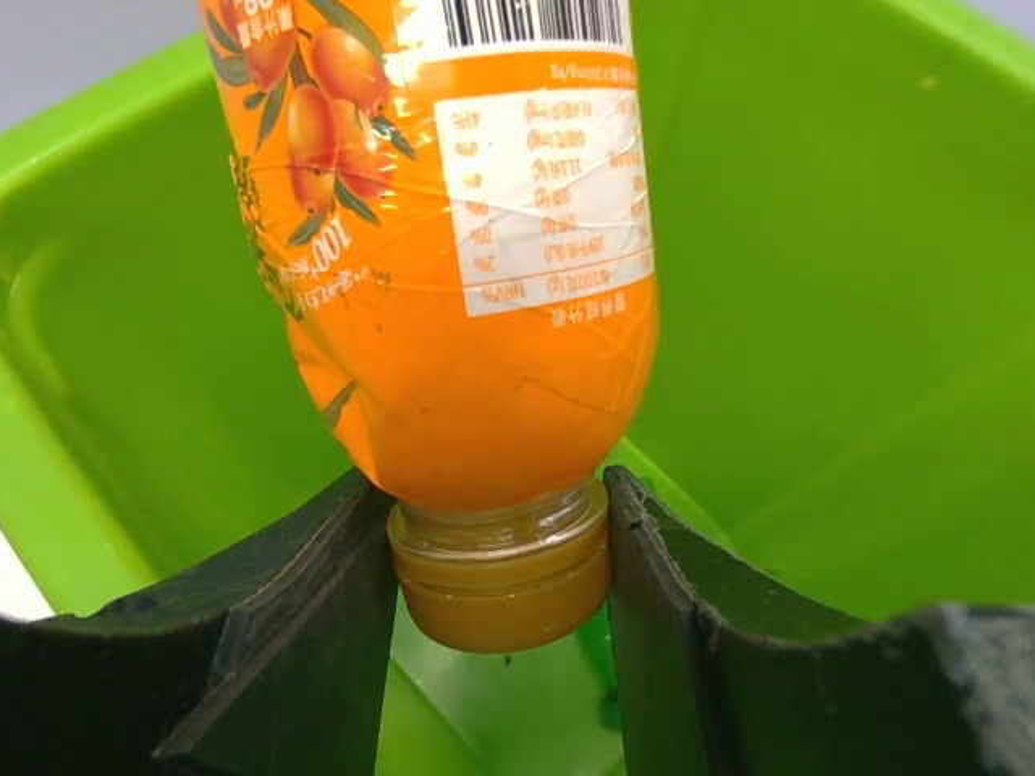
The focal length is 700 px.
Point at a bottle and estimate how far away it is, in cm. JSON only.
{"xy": [434, 120], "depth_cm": 8.5}
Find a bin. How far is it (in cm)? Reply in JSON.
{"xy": [924, 424], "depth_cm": 31.5}
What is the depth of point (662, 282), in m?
0.397
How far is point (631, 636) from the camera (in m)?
0.101
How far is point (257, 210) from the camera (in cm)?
9.9
